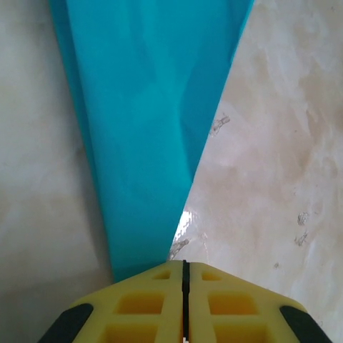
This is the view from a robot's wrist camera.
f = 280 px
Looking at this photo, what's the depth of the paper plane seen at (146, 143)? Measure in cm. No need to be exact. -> I'd say 9 centimeters.
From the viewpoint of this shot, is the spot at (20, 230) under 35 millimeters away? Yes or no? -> no
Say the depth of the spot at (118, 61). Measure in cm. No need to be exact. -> 9 centimeters.
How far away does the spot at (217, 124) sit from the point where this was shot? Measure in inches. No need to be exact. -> Maybe 5 inches.
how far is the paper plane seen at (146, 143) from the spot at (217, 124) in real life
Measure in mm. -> Approximately 38 millimeters.
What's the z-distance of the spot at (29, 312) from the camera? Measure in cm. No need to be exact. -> It's about 7 centimeters away.
